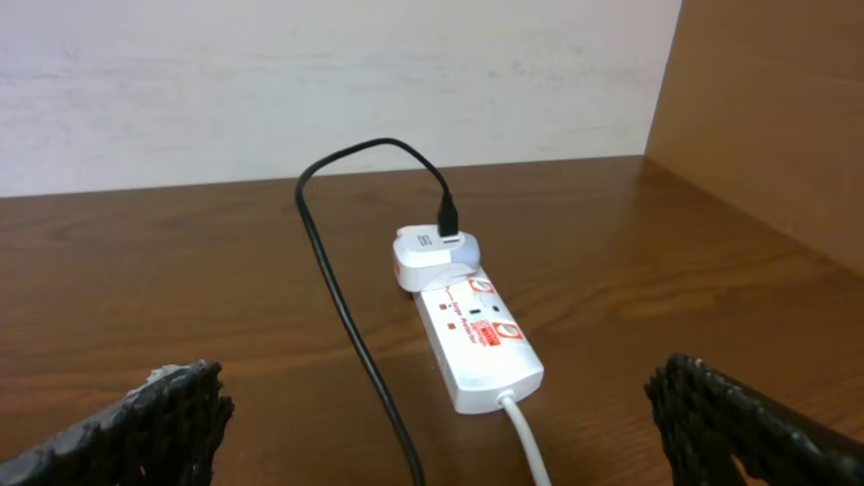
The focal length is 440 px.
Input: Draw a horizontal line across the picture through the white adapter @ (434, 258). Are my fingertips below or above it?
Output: below
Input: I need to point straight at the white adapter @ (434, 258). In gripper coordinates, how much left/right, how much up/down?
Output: 0.3cm to the right, then 8.6cm down
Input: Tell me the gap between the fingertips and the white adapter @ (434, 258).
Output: 25.5cm
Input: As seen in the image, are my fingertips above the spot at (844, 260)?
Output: no
